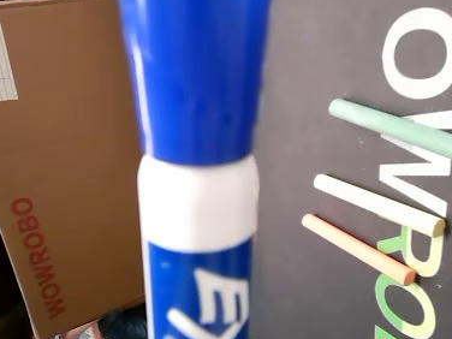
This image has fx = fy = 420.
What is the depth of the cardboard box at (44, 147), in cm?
48.1
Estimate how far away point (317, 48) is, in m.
0.236
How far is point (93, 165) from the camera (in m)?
0.492
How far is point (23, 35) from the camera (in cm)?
43.0
